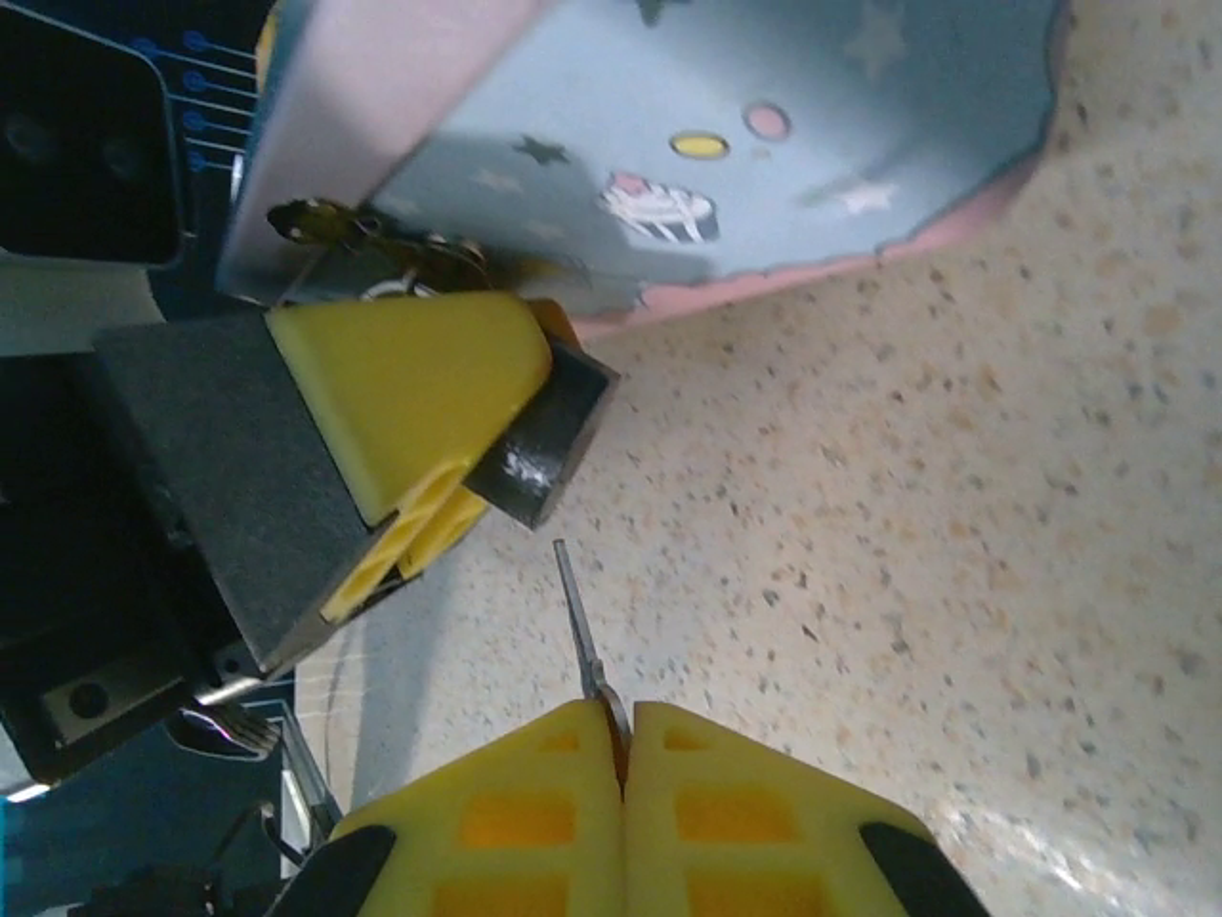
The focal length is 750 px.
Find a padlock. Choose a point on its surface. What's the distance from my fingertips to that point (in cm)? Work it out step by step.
Where the fingertips would meet: pixel (624, 743), depth ~ 9.3 cm
Padlock: pixel (547, 440), depth ~ 12.6 cm
Ahead = object depth - fingertip depth = 12.6 - 9.3 = 3.3 cm
Right of the fingertips ~ -1.3 cm
Down from the fingertips ~ -3.9 cm
Distance = sqrt(ahead**2 + right**2 + down**2) = sqrt(3.3**2 + (-1.3)**2 + (-3.9)**2) = 5.3 cm
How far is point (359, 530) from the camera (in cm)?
11.0
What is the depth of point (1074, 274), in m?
0.103
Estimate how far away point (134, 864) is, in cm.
68.1
